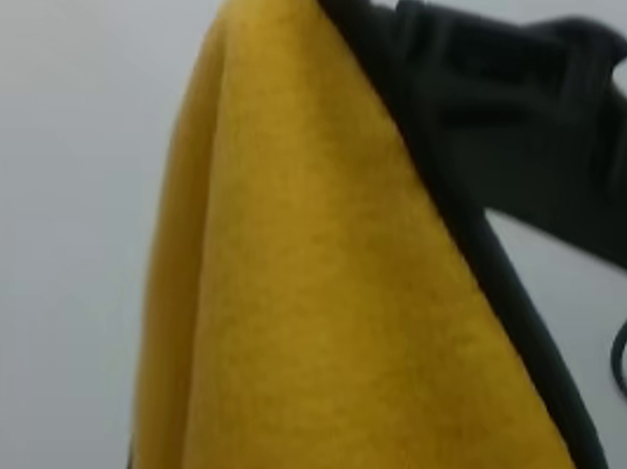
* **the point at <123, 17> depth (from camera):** 75 centimetres
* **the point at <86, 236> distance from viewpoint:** 71 centimetres
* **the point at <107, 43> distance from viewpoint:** 74 centimetres
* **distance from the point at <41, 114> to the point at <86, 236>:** 6 centimetres
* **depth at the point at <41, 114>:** 69 centimetres
